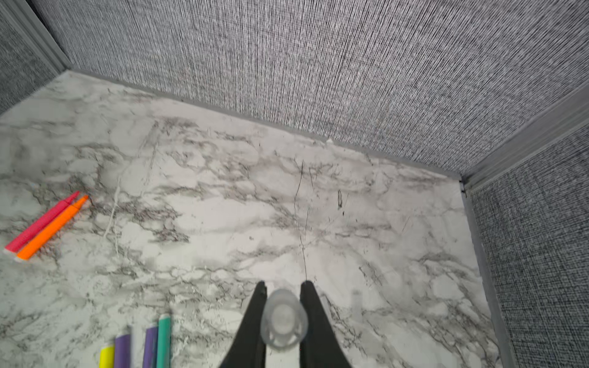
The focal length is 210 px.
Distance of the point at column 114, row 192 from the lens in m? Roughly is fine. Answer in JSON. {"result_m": 0.41}
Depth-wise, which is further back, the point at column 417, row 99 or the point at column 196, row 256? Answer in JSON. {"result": "point at column 417, row 99"}
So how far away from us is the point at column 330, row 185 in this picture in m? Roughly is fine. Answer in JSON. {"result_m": 0.47}
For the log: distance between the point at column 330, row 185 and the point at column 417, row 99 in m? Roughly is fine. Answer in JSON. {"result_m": 0.26}
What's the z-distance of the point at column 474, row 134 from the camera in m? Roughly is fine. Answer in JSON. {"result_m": 0.47}
